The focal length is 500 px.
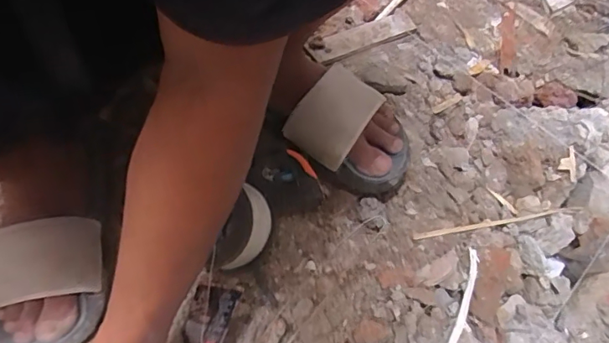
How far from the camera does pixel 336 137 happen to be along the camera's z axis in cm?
54.8

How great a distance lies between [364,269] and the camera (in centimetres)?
50.6

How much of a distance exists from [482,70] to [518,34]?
9.4 cm

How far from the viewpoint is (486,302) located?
49.2 cm

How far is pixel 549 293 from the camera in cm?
54.8

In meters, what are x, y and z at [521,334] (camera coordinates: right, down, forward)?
(0.221, 0.165, 0.489)

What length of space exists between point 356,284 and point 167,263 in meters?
0.221

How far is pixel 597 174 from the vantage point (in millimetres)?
593

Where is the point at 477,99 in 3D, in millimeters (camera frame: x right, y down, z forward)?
(232, -96, 660)

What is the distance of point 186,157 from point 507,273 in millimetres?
375

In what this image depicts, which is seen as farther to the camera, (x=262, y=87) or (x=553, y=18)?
(x=553, y=18)

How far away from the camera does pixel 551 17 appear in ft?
2.438

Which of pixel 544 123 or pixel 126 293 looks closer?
pixel 126 293

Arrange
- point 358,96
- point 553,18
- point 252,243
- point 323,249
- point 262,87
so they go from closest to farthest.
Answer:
point 262,87 < point 252,243 < point 323,249 < point 358,96 < point 553,18

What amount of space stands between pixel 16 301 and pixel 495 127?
0.555 meters

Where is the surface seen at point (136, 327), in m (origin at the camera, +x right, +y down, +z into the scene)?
(-0.111, 0.104, 0.341)

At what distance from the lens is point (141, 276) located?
0.335 meters

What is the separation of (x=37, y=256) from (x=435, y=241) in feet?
1.277

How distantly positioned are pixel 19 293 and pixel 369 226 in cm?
34.1

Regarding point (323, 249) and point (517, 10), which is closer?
point (323, 249)

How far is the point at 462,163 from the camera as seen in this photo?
1.958 ft

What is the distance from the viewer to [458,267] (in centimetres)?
51.6

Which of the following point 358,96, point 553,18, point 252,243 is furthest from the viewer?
point 553,18
